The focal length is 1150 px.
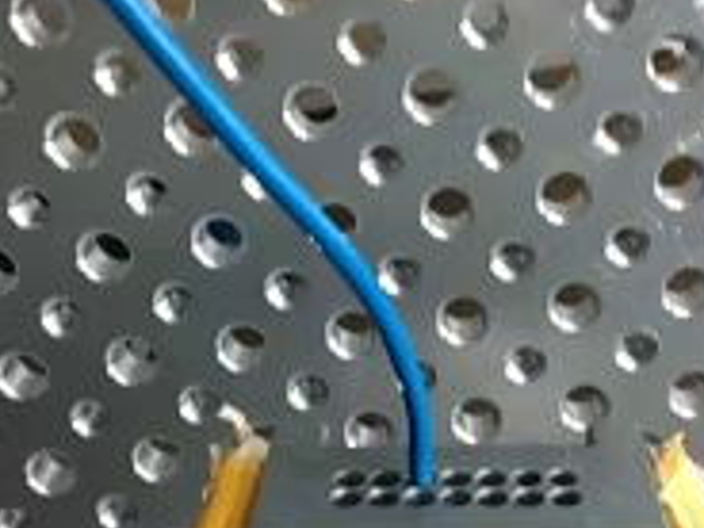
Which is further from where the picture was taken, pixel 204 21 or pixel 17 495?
pixel 17 495

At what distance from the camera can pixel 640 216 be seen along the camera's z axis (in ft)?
0.643

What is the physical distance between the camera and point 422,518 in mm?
112

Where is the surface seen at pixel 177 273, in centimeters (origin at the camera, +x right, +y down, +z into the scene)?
(-3.0, 0.2, 20.4)

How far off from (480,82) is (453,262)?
0.032m

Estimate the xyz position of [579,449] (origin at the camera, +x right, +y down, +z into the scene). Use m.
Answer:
(0.025, 0.020, 0.123)

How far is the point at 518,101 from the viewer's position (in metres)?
0.191

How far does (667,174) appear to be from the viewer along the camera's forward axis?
19.9 centimetres

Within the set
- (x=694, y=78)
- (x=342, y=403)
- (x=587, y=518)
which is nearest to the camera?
(x=587, y=518)

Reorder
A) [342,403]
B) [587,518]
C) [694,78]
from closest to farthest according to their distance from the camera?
[587,518]
[694,78]
[342,403]

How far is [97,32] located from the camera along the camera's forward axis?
0.628 ft

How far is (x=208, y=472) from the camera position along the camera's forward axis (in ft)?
0.713

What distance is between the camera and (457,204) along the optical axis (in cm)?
20.4

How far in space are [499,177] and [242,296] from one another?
0.163ft

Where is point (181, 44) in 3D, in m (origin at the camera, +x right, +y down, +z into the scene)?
(-0.027, -0.035, 0.191)

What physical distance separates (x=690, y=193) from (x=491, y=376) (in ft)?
0.157

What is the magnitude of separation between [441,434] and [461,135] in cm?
5.6

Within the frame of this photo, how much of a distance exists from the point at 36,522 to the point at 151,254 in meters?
0.060

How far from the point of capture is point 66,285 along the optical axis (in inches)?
8.12

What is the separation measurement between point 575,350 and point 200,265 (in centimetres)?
6.8

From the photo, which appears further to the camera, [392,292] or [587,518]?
[392,292]

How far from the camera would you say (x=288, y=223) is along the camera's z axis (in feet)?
0.658
